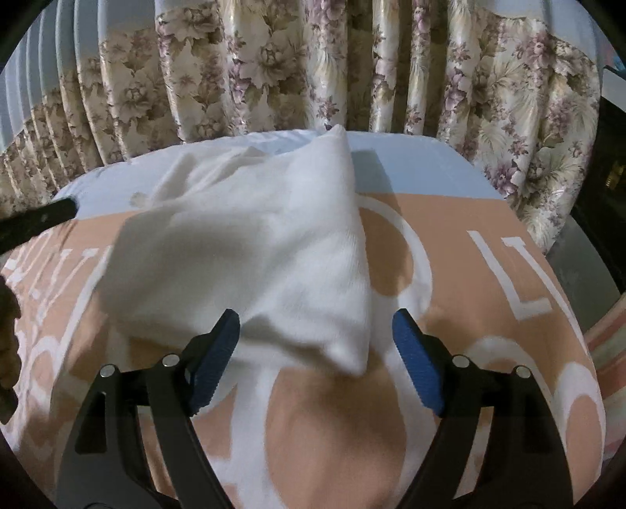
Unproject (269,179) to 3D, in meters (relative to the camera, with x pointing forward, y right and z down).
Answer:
(0.207, -0.039, -0.063)

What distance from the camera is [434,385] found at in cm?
6.4

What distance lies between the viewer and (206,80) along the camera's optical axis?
20.63 inches

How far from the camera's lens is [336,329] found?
0.121 m

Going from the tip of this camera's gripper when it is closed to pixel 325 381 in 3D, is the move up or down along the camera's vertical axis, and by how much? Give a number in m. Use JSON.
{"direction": "down", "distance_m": 0.041}

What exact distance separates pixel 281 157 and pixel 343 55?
0.394m

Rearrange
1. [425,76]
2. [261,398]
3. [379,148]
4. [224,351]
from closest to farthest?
1. [224,351]
2. [261,398]
3. [379,148]
4. [425,76]

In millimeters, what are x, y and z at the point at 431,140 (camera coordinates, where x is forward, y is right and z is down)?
(410, 239, -220)

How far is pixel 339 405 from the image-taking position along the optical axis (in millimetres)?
116

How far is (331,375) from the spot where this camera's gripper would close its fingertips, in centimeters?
3.9

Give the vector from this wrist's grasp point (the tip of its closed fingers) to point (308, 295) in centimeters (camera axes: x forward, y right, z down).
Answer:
(0.5, -0.4, -1.1)

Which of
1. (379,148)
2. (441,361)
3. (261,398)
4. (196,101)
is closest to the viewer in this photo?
(441,361)

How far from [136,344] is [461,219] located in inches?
13.06

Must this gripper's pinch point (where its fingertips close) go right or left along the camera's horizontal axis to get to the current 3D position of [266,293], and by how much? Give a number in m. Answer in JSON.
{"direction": "left", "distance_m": 0.028}

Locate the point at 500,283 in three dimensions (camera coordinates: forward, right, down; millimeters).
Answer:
(167, 167, 30)

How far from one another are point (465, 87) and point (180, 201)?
0.625 m

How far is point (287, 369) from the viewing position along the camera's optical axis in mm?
134

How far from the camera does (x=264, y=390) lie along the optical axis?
0.125 m

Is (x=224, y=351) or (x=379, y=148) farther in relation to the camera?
(x=379, y=148)

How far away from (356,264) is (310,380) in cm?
7.6

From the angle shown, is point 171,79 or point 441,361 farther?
point 171,79

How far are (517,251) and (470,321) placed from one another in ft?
0.416

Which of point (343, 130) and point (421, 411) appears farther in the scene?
point (343, 130)

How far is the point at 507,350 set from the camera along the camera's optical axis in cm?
12.4

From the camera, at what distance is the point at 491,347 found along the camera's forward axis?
0.421ft

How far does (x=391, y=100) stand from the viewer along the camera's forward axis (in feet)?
1.566

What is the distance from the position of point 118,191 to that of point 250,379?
0.405m
